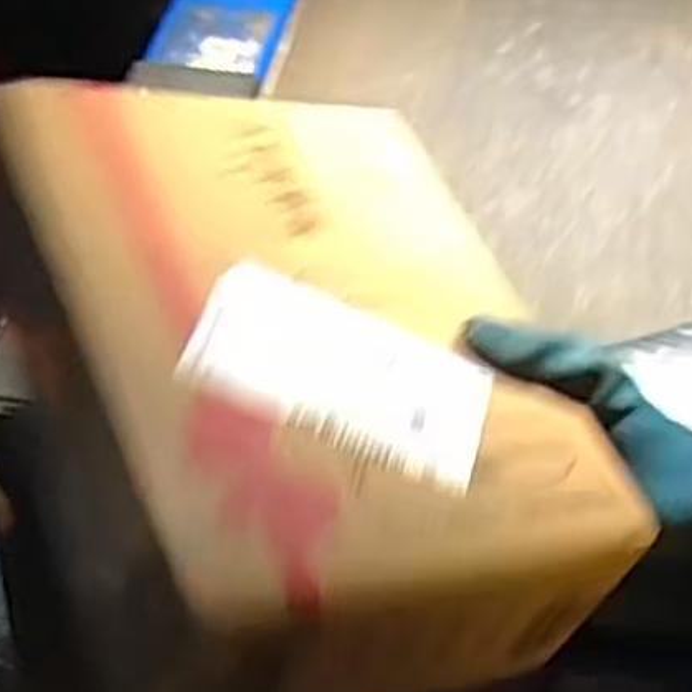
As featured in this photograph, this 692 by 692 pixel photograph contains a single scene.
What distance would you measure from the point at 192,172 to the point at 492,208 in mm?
399

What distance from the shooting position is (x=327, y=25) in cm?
104.0

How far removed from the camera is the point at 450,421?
0.526 m

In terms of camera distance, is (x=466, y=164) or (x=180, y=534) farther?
(x=466, y=164)

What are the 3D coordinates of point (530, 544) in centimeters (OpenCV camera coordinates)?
(7.6, 8.2, 45.0)

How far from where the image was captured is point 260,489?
41.7cm

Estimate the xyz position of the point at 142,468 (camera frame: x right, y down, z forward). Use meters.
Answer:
(-0.075, 0.046, 0.407)

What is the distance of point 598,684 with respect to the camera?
33.14 inches

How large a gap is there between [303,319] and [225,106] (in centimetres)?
14.1

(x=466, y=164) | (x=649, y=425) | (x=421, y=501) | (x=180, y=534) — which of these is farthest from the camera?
(x=466, y=164)

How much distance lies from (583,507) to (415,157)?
0.249 m

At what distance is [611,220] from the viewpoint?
88.7cm

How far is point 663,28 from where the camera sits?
1.059m

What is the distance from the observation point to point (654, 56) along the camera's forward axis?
3.379 ft

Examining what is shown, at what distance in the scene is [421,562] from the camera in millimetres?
432

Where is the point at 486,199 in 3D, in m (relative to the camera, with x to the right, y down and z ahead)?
(0.113, -0.117, 0.902)

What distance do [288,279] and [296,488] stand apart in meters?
0.118

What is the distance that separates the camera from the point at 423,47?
1041 mm

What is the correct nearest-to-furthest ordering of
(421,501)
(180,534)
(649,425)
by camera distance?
(180,534) → (421,501) → (649,425)

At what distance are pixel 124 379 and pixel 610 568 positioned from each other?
220mm

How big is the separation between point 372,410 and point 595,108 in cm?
55.1
